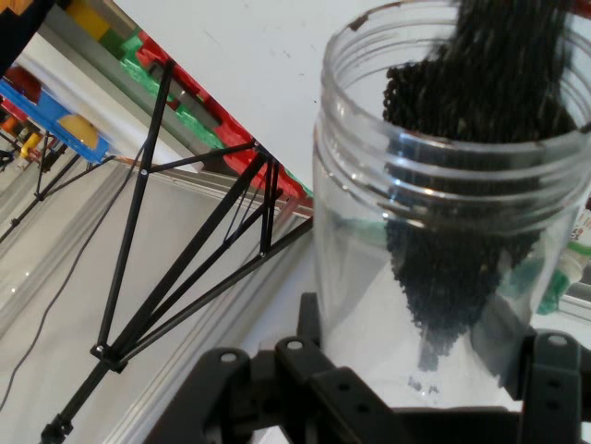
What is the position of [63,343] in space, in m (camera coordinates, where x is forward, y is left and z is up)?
(2.187, 0.898, -0.468)

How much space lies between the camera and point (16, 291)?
10.298ft

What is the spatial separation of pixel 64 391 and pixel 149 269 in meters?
0.494

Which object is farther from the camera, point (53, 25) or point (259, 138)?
point (53, 25)

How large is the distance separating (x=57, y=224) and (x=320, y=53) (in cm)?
324.1

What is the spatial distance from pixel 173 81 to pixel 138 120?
303 mm

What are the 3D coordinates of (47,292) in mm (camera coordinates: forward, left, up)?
(2770, 1215, -343)

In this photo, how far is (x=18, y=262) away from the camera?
11.570 feet

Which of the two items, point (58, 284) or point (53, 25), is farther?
point (58, 284)

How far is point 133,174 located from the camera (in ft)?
9.321

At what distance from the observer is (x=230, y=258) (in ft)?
4.633

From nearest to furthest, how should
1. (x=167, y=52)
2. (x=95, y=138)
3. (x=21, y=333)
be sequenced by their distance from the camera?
1. (x=167, y=52)
2. (x=95, y=138)
3. (x=21, y=333)

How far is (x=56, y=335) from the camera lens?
2296 millimetres

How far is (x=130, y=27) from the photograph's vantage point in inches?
90.92

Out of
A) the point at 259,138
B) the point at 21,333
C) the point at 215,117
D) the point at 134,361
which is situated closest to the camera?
the point at 259,138

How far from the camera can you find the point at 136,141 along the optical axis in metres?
1.580

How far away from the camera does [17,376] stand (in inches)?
91.90

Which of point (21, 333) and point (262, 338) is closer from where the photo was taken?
point (262, 338)

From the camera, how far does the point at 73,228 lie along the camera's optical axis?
3096 mm

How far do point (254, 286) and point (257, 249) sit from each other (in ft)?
0.283

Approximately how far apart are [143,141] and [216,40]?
949 mm

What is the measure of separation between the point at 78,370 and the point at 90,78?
1.132 m

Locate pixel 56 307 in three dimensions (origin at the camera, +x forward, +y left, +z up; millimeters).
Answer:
(2500, 1055, -375)
